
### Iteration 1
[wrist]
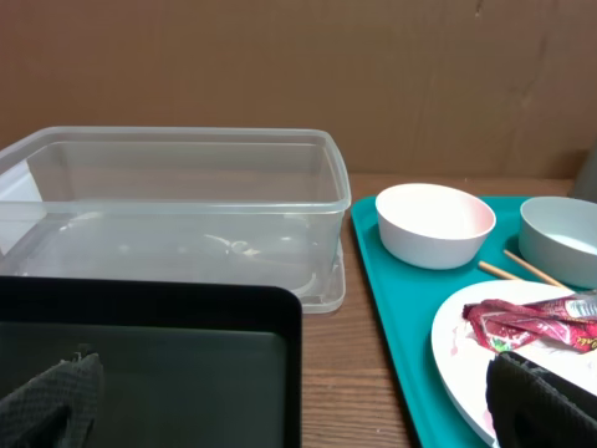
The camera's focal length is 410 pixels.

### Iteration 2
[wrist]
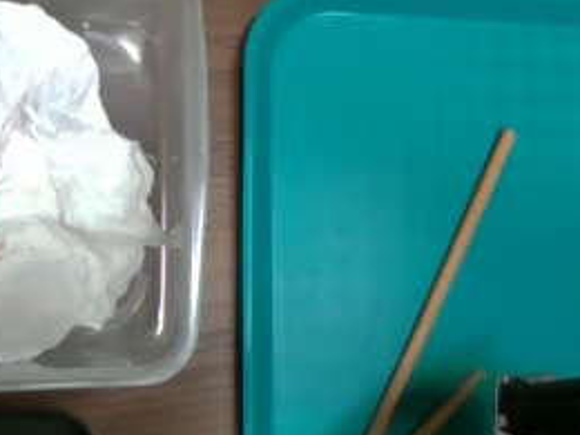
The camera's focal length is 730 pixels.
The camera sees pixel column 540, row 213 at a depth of 15.9 inches.
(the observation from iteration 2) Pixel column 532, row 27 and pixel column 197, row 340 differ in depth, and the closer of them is pixel column 197, row 340.
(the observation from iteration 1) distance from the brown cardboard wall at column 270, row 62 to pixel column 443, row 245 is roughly 13.4 inches
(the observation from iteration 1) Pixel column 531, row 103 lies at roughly 22.4 inches from the camera.
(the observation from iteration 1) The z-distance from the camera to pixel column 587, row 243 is 17.3 inches.
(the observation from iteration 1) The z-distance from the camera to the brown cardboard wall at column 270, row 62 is 21.5 inches.
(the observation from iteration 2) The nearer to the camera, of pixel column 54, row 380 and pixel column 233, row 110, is pixel column 54, row 380.
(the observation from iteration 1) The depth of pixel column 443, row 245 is 14.7 inches.
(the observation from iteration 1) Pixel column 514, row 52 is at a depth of 21.1 inches.
